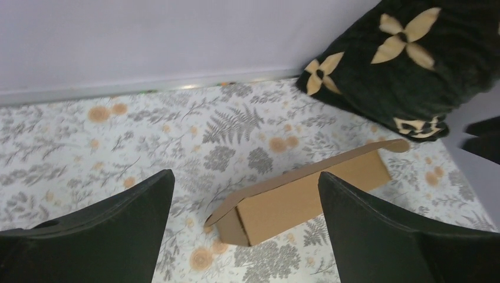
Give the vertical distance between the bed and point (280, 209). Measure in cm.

18.8

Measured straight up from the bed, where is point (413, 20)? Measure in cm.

23.2

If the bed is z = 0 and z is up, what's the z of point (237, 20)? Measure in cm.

16.2

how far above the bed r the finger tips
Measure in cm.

36.9

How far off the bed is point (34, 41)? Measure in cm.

12.6

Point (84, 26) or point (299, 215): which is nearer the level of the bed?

point (84, 26)

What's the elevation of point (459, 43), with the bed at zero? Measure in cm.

25.6

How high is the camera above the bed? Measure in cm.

50.9

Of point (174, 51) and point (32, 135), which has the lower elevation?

point (32, 135)

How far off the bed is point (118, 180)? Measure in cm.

0.0

